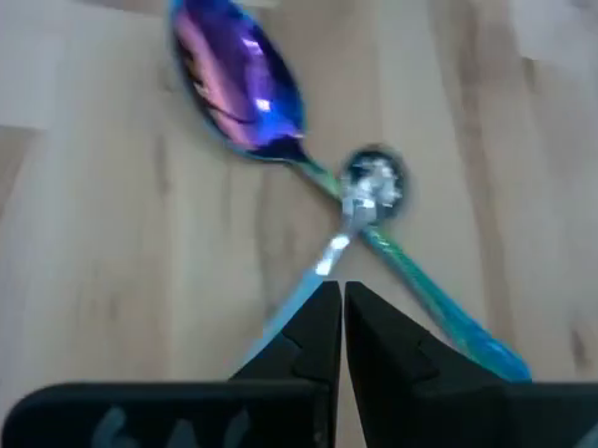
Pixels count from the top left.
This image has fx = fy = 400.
Operator: So which is further, the purple-headed spoon located at column 234, row 81 or pixel column 507, row 299?
Robot: Pixel column 507, row 299.
Operator: Let me know the depth of the silver-headed spoon located at column 371, row 187.
Robot: 0.168 m.
Operator: Between the purple-headed spoon located at column 234, row 81 and the silver-headed spoon located at column 371, row 187, what's the distance?
Robot: 0.068 m.
Operator: Who is nearer to the camera, pixel column 451, row 319 or pixel column 84, row 314?
Robot: Pixel column 84, row 314.
Operator: How far is pixel column 204, row 304 from where the picture was taken?
Robot: 0.141 m.
Operator: Which lies at a shorter distance from the camera: pixel column 312, row 118 or pixel column 165, row 295?
Robot: Pixel column 165, row 295.
